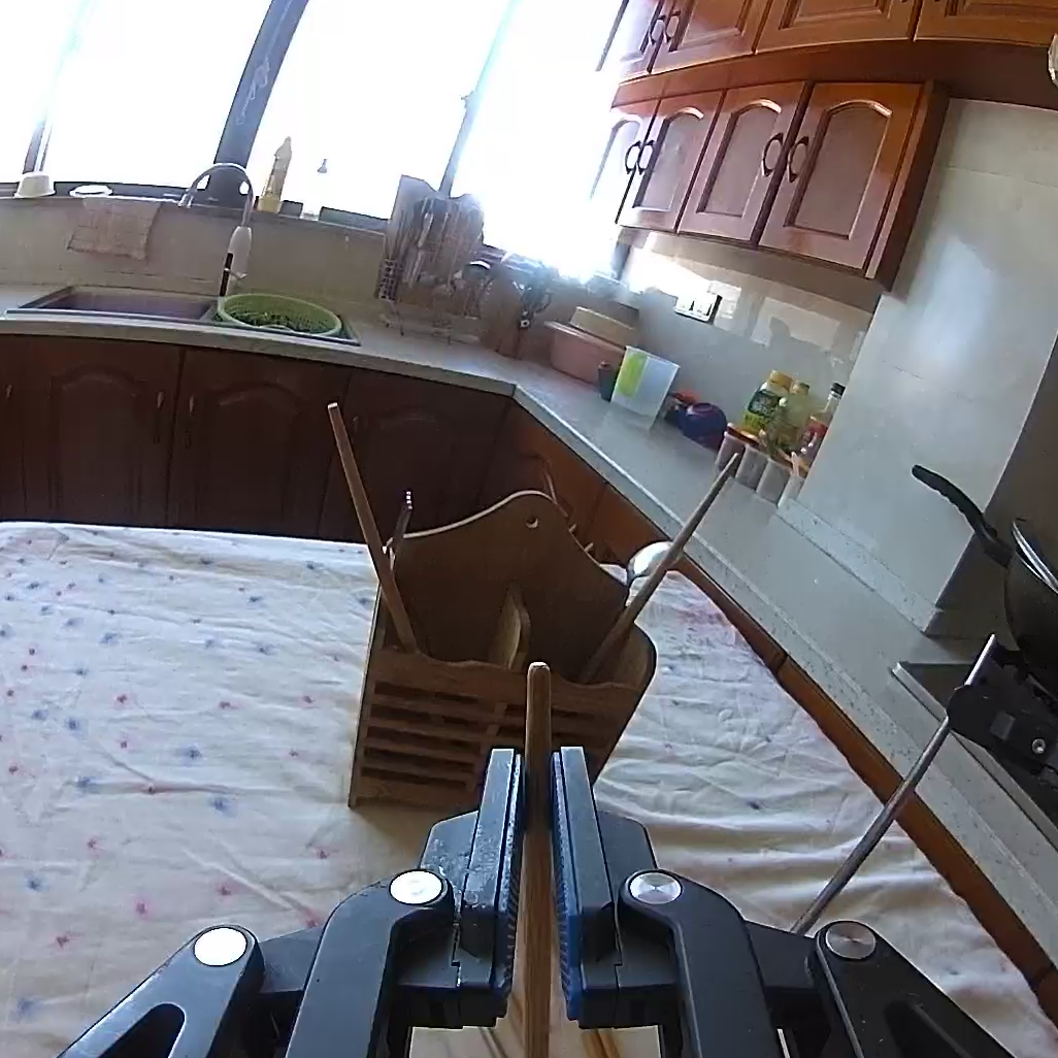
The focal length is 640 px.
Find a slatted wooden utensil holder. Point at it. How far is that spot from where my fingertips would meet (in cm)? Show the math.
Where the fingertips would meet: at (527, 770), depth ≈ 13.1 cm
Slatted wooden utensil holder: at (499, 591), depth ≈ 35.8 cm
Ahead = object depth - fingertip depth = 35.8 - 13.1 = 22.7 cm
Right of the fingertips ≈ -1.6 cm
Down from the fingertips ≈ -4.2 cm
Total distance = √(ahead² + right² + down²) = √(22.7² + (-1.6)² + (-4.2)²) = 23.1 cm
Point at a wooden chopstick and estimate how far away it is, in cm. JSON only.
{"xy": [391, 595], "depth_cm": 28.8}
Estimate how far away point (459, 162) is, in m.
1.619
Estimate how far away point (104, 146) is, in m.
1.187
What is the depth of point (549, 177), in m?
1.739
